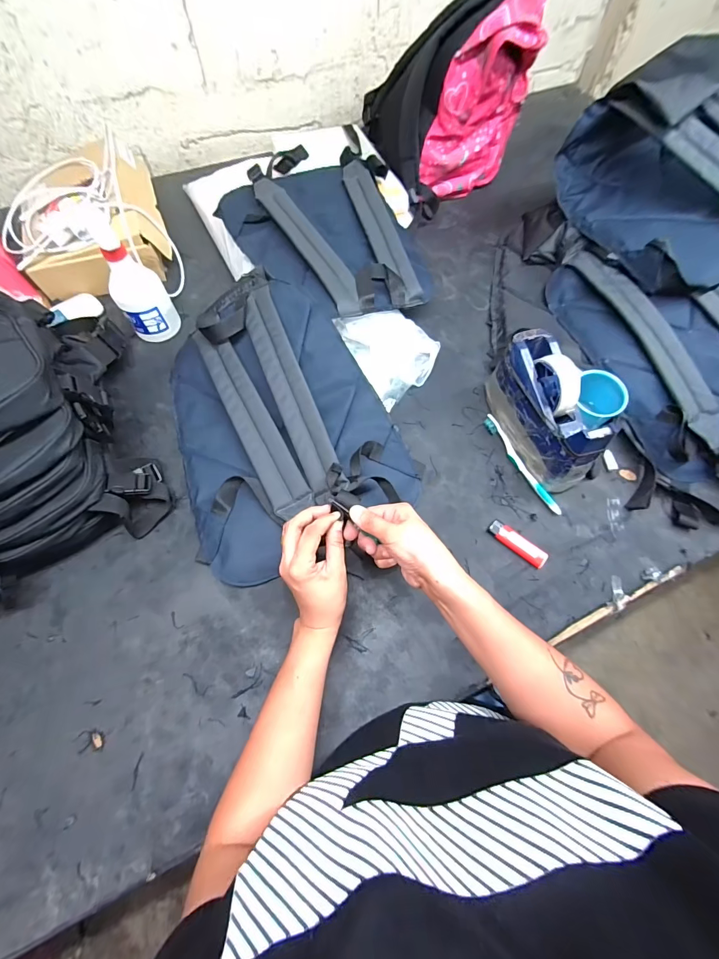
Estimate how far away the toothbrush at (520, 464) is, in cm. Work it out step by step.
Opposite edges: (486, 417), (558, 515)
Actual span parallel to the image plane ≈ 18.4 cm
Span in pixels = √((558 − 486)² + (515 − 417)²) = 122 px
Focal length ≈ 360 px
Distance = focal length × actual span ÷ span in pixels = 360 × 18.4 ÷ 122 = 54.3 cm
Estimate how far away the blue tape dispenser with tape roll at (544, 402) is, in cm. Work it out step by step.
Opposite edges: (504, 352), (592, 471)
Actual span parallel to the image plane ≈ 21.0 cm
Span in pixels = √((592 − 504)² + (471 − 352)²) = 148 px
Distance = focal length × actual span ÷ span in pixels = 360 × 21.0 ÷ 148 = 51.1 cm
